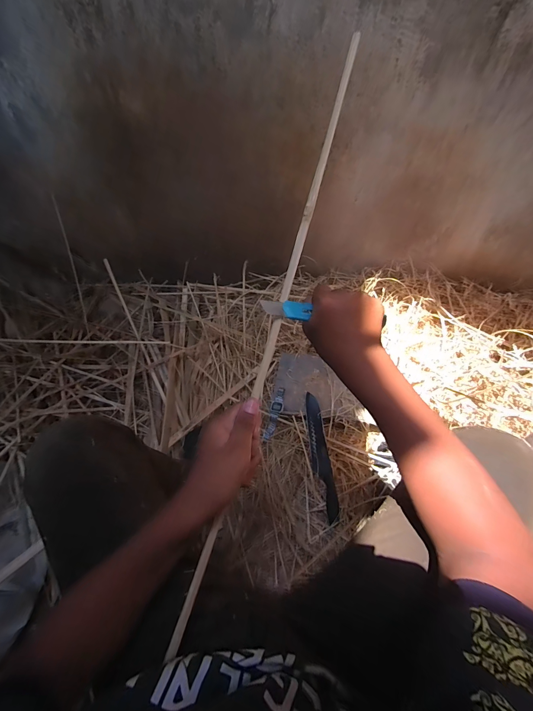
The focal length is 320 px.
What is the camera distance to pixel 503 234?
2.908 feet

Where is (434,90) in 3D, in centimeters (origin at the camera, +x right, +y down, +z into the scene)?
(35.4, -55.9, 67.2)

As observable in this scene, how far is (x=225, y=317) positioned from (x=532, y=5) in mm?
921

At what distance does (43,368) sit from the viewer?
980 mm

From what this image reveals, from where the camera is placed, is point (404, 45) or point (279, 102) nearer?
point (404, 45)

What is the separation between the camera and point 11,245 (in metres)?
1.268

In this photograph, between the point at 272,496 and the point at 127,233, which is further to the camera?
the point at 127,233

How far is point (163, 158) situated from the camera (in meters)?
0.916

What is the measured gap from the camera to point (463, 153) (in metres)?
0.758

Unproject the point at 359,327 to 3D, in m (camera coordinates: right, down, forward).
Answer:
(0.104, -0.032, 0.354)

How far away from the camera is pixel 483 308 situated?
981 mm

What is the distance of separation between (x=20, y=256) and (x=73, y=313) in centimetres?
41.3

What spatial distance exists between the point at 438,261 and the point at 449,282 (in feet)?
0.254

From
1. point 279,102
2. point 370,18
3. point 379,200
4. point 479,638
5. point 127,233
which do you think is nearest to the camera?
point 479,638

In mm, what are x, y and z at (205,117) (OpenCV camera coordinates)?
(-157, -608, 814)

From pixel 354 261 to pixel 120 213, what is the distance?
2.661 feet

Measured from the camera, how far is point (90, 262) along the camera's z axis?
1.282m

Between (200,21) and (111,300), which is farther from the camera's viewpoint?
(111,300)

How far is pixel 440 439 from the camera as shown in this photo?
1.037ft

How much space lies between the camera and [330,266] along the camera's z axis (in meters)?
1.061

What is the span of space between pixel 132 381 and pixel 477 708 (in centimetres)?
90.6

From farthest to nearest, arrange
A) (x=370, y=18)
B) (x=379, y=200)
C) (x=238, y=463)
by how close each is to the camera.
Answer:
(x=379, y=200)
(x=370, y=18)
(x=238, y=463)

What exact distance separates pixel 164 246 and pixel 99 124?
15.07 inches
